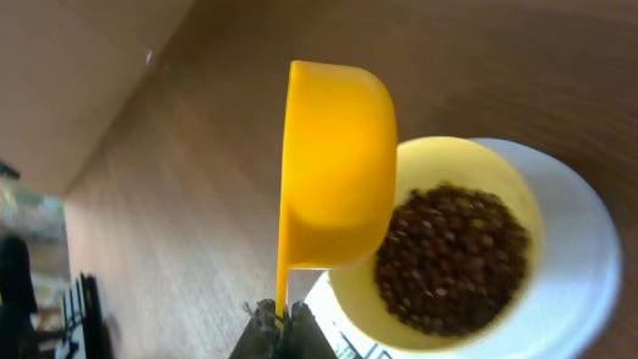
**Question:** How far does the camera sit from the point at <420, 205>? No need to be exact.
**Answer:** 268 mm

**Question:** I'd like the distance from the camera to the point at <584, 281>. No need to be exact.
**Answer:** 209 mm

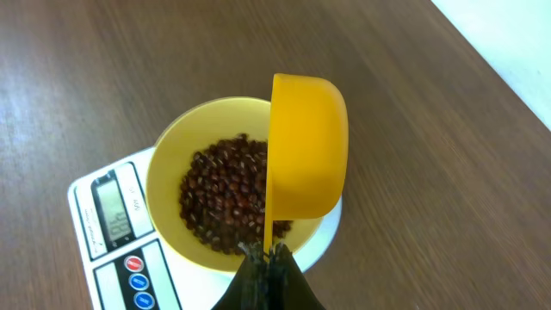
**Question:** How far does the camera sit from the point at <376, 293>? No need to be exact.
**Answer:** 239 mm

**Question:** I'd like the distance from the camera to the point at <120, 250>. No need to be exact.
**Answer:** 221 mm

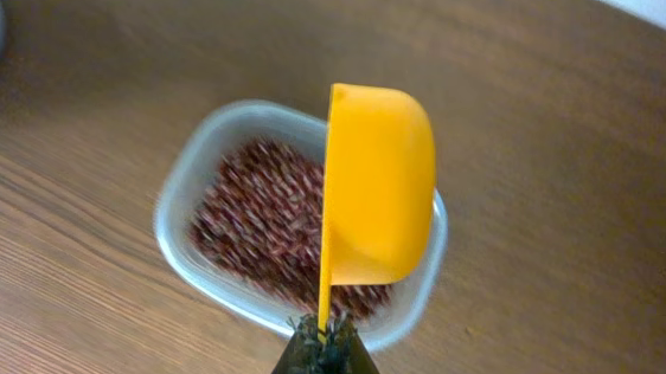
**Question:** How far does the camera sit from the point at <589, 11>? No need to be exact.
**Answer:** 389 mm

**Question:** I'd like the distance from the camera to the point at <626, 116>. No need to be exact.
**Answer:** 358 mm

